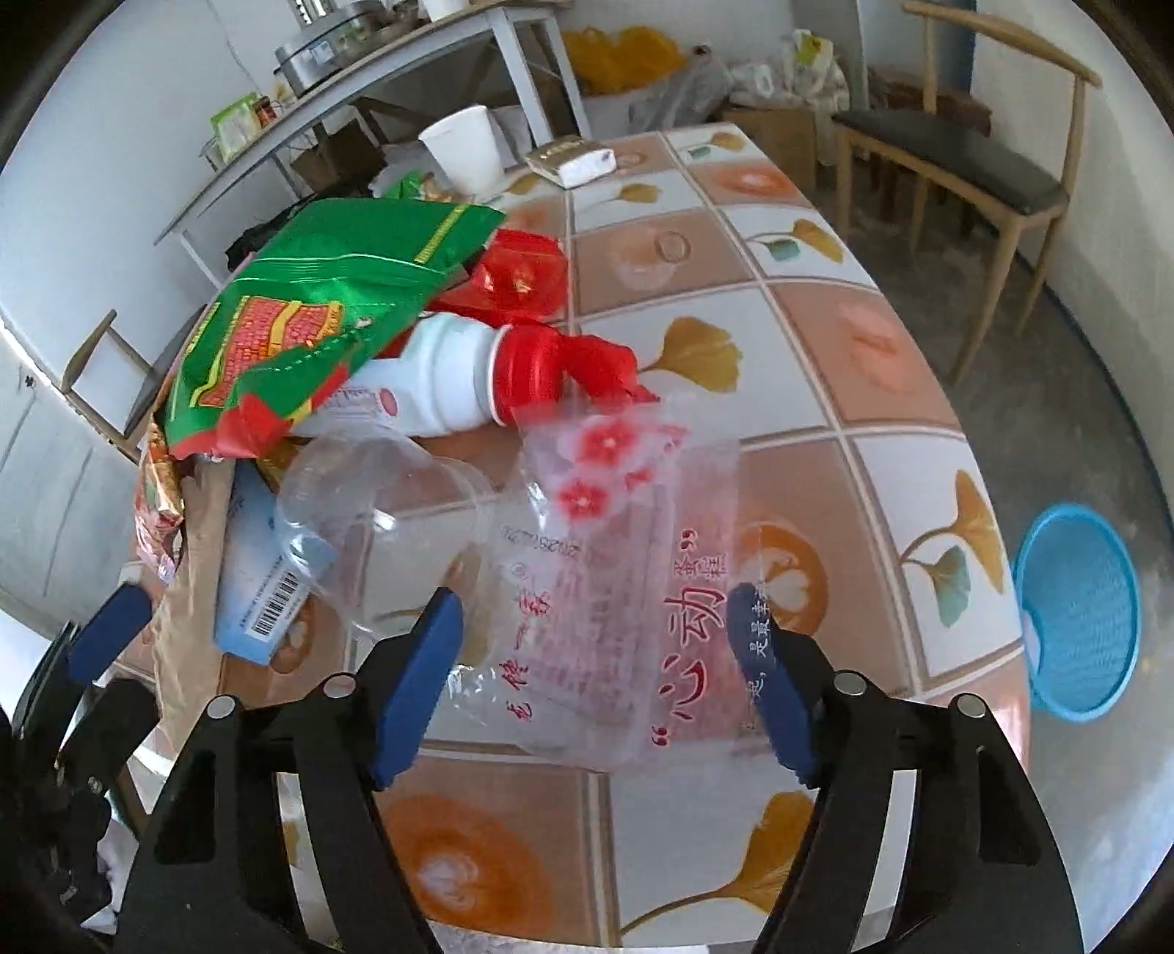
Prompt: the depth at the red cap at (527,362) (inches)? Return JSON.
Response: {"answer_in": 6.5}

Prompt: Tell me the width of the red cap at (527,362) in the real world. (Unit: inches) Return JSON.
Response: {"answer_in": 1.1}

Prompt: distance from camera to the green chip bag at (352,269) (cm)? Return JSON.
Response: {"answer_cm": 16.6}

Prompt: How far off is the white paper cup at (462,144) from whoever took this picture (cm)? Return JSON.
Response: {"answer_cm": 35.5}

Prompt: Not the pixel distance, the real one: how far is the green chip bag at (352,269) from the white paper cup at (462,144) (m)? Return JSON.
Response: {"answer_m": 0.319}

